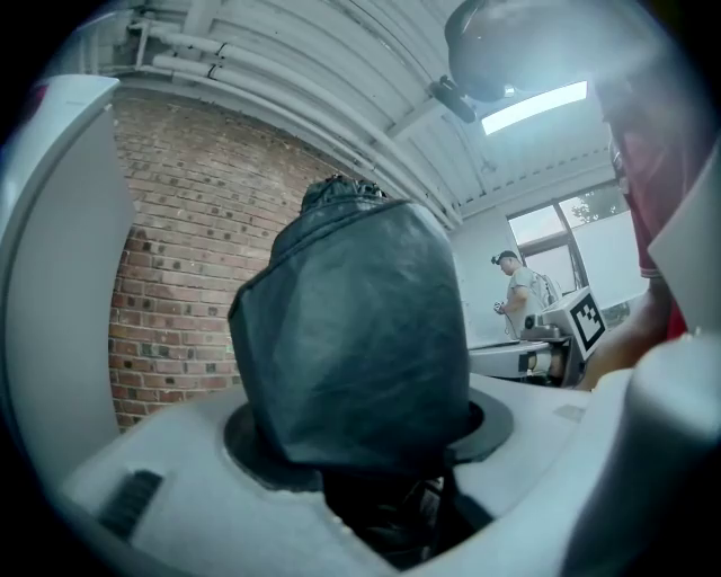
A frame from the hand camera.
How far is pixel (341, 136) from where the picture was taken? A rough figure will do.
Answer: 1.22 meters
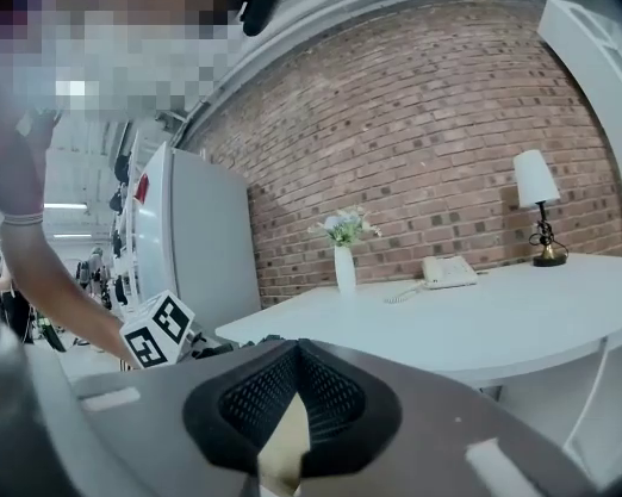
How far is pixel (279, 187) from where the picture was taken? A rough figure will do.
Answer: 1.13 meters
